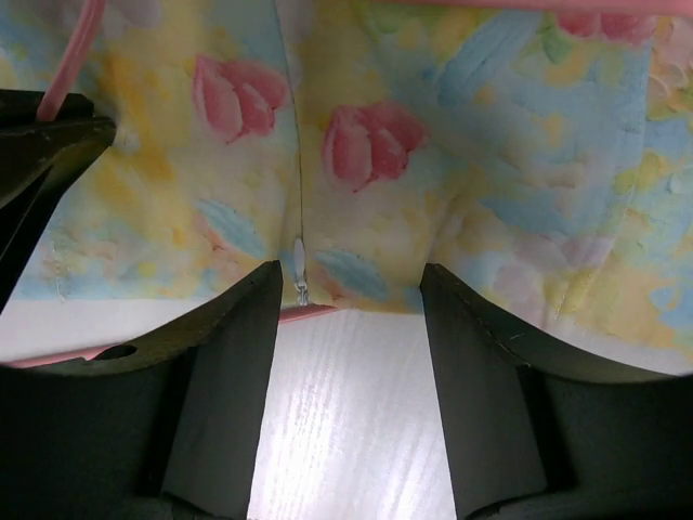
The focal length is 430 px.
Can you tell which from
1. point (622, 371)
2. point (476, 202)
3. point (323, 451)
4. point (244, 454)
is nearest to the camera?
point (622, 371)

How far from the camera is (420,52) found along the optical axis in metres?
0.12

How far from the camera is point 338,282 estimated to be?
0.15 metres

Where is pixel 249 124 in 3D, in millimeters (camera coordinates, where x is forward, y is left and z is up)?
(131, 32, 43)

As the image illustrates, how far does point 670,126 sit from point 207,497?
148 millimetres

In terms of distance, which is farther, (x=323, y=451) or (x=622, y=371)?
(x=323, y=451)

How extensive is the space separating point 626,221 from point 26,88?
19.4 cm

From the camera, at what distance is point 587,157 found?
12.1 cm

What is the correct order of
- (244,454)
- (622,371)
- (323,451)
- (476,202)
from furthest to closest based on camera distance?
(323,451)
(476,202)
(244,454)
(622,371)

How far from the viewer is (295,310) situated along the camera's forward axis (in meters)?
0.16

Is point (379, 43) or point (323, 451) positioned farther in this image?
point (323, 451)

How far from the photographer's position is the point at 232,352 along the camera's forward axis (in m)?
0.09

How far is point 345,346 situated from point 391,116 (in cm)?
8.4

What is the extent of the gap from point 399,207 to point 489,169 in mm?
29

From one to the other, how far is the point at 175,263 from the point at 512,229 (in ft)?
0.38

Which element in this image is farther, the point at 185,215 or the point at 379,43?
the point at 185,215

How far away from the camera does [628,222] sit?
0.412 feet

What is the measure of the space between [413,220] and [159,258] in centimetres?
9.2

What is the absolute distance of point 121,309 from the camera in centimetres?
17.1

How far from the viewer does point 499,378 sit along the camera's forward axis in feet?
0.25

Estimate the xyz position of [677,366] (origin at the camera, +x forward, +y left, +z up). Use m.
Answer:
(0.141, -0.110, -0.035)

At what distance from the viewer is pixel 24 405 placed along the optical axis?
39 mm

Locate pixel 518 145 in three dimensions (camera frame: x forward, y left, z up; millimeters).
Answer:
(122, -48, 34)
